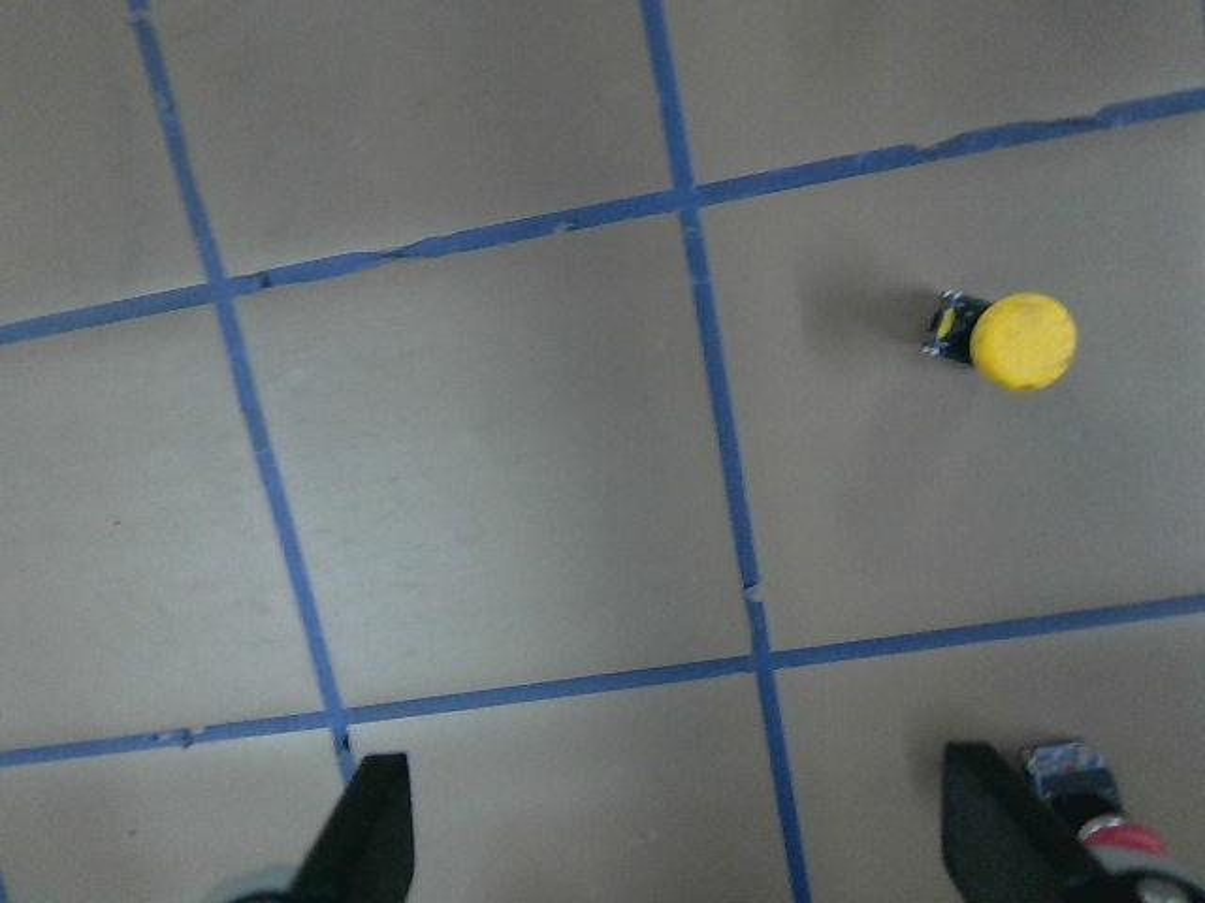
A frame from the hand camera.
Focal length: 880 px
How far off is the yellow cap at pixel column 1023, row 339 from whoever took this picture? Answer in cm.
around 33.5 centimeters
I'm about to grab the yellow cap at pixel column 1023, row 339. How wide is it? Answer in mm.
around 38 millimeters
